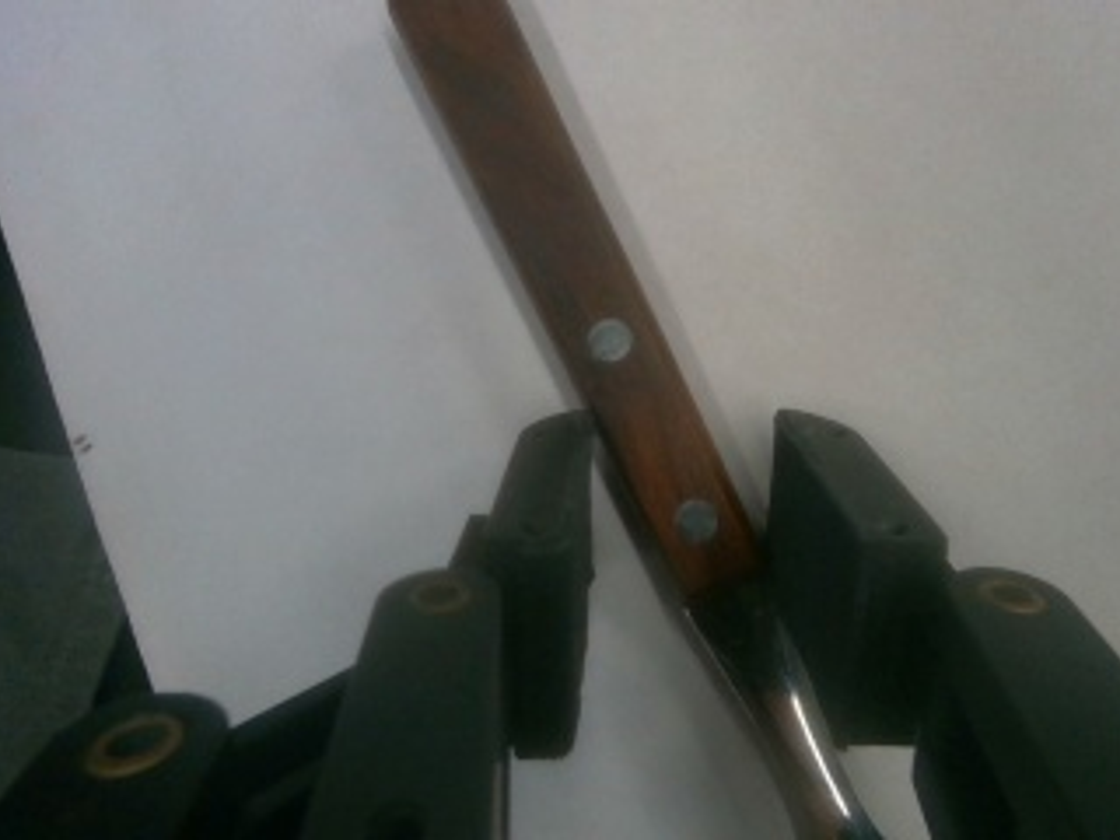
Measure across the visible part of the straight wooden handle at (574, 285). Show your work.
Real size ≈ 1.4 cm
Endpoints: (536, 304), (627, 259)
Apparent size = √((627 − 536)² + (304 − 259)²) = 102 px
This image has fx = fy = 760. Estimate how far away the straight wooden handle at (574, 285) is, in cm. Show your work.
Depth = focal length × real size / apparent size = 760 × 1.4 / 102 = 10.4 cm
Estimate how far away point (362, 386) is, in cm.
11.5
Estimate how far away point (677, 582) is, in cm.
10.3
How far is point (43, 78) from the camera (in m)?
0.12
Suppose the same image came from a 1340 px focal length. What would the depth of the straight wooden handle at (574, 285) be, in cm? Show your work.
Depth = focal length × real size / apparent size = 1340 × 1.4 / 102 = 18.4 cm
